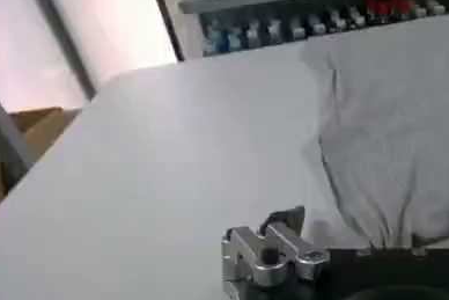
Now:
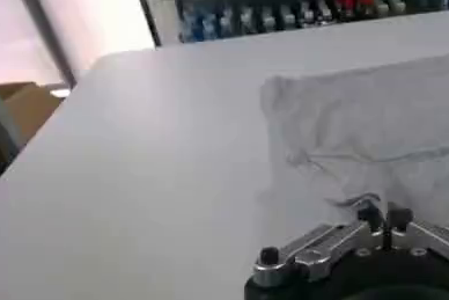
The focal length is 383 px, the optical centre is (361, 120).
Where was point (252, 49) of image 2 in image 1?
[295, 58]
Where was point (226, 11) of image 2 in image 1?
[252, 23]
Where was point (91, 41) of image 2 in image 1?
[116, 62]
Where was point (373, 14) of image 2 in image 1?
[409, 18]
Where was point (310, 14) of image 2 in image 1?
[342, 23]
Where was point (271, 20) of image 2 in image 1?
[301, 31]
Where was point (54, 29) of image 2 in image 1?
[79, 52]
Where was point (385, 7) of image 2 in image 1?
[423, 11]
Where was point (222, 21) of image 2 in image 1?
[248, 34]
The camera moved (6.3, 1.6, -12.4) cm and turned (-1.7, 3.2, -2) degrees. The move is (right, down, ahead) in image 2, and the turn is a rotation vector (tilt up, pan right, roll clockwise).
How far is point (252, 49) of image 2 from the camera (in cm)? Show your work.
Same point in image 1: (295, 58)
Lens distortion: small
Without the rotation = (295, 58) rotated by (1.7, -3.2, 2) degrees = (275, 43)
Parallax in x = 275 - 252 = 23 px
Pixels from centre = 275 - 361 = -86 px
Depth = (focal length × move right - pixels from centre × move ahead) / parallax = (383 × 6.3 - (-86) × (-12.4)) / 23 = (2412.9 - 1066.4) / 23 = 1346.5 / 23 = 58.5 cm
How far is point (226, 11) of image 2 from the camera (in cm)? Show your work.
Same point in image 1: (252, 23)
Lens distortion: small
Without the rotation = (252, 23) rotated by (1.7, -3.2, 2) degrees = (231, 5)
Parallax in y = 5 - 11 = -6 px, too small to triangulate
Estimated depth ≈ 143.0 cm
